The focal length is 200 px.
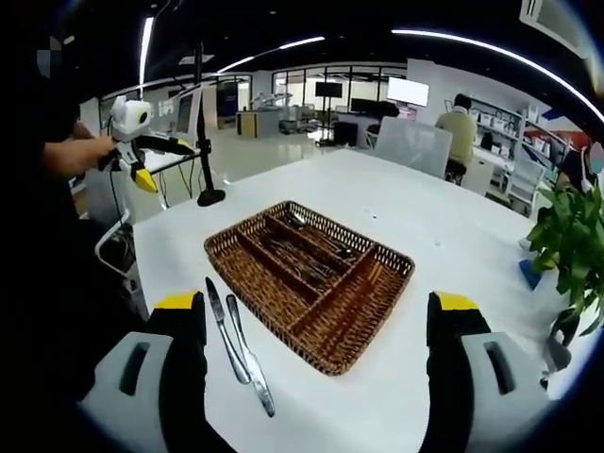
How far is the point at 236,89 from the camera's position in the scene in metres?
5.222

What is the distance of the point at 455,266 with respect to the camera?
1.266ft

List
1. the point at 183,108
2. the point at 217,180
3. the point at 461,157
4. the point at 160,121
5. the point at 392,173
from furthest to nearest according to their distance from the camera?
the point at 160,121 → the point at 217,180 → the point at 461,157 → the point at 392,173 → the point at 183,108

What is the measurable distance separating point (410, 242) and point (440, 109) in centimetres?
484.3

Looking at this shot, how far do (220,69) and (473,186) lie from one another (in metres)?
7.176

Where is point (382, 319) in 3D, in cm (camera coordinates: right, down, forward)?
(10.1, 15.6, 24.3)

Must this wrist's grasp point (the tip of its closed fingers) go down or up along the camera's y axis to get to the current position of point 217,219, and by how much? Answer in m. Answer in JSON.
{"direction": "up", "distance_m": 0.030}

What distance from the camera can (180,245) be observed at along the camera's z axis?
1.366 feet

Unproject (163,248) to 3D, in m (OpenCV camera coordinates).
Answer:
(-0.376, 0.097, 0.397)

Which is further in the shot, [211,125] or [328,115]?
[211,125]

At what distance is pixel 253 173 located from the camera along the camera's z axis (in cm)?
299.2

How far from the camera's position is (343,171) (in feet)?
2.824

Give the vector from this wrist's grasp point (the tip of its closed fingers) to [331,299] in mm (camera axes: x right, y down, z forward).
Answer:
(21, 93, 182)

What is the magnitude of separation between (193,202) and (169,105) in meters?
6.254

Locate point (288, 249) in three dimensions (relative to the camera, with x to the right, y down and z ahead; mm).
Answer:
(-52, 84, 426)

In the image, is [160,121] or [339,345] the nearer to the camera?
[339,345]

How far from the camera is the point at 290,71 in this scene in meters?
5.310

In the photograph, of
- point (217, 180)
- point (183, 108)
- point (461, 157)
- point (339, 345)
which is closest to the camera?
point (339, 345)

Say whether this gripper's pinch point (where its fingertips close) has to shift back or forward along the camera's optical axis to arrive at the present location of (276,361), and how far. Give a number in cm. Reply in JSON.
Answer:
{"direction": "forward", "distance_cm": 9.4}

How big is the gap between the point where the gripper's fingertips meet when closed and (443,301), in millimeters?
75

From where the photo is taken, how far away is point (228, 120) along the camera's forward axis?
18.605ft

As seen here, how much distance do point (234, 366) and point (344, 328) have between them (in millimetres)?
180

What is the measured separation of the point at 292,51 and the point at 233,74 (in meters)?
2.122

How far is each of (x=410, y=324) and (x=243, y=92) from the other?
6972 mm

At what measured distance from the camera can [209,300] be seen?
0.987ft

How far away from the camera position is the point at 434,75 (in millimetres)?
3330

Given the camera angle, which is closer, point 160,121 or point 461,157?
point 461,157
